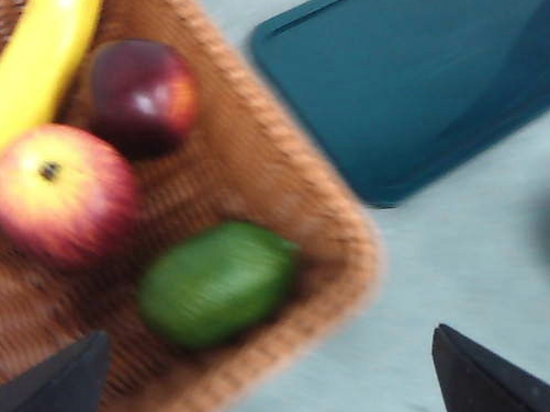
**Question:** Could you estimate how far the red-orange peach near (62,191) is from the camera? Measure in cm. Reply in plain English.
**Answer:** Its depth is about 24.5 cm.

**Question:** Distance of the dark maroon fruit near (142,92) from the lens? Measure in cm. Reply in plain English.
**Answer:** Looks like 28.1 cm.

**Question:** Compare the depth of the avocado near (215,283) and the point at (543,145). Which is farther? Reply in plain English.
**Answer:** The point at (543,145), I'd say.

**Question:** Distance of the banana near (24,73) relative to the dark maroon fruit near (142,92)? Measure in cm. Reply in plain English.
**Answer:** Approximately 7.7 cm.

